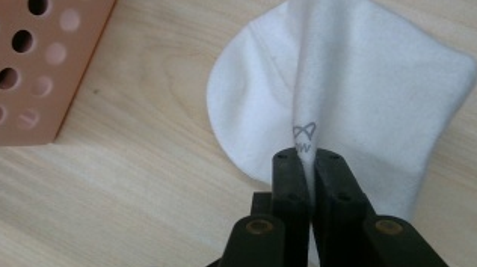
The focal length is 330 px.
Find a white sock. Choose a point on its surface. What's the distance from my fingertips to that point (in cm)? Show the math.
Where the fingertips would meet: at (302, 180), depth ≈ 11.2 cm
White sock: at (334, 80), depth ≈ 11.9 cm
Forward = object depth − fingertip depth = 11.9 − 11.2 = 0.7 cm
Right of the fingertips ≈ 1.2 cm
Down from the fingertips ≈ -3.6 cm
Total distance = √(forward² + right² + down²) = √(0.7² + 1.2² + (-3.6)²) = 3.9 cm
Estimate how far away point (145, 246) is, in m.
0.15
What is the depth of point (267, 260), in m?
0.06
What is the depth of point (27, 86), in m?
0.13
